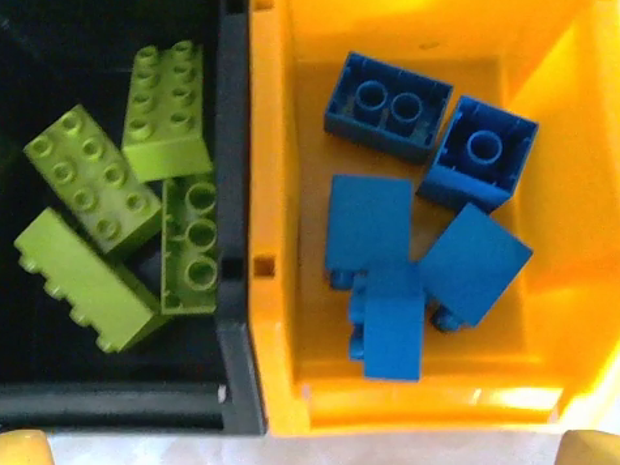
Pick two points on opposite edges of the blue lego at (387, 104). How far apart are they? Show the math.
Actual size: about 3.5 cm
Edge pixels: (373, 147), (400, 69)
Apparent size = sqrt((400 - 373)^2 + (147 - 69)^2) = 83 px
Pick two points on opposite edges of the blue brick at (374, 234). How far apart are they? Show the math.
Actual size: about 3.1 cm
Edge pixels: (328, 231), (409, 237)
Apparent size = sqrt((409 - 328)^2 + (237 - 231)^2) = 81 px
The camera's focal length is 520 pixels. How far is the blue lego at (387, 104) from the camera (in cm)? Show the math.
Depth = focal length * actual size / apparent size = 520 * 3.5 / 83 = 21.9 cm
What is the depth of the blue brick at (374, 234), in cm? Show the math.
Depth = focal length * actual size / apparent size = 520 * 3.1 / 81 = 19.9 cm
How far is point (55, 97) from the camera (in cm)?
24.8
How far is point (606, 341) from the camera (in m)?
0.164
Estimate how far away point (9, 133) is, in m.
0.219
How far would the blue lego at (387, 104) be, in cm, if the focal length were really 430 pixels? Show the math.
Depth = focal length * actual size / apparent size = 430 * 3.5 / 83 = 18.1 cm
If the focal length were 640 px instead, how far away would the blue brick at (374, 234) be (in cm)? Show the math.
Depth = focal length * actual size / apparent size = 640 * 3.1 / 81 = 24.5 cm
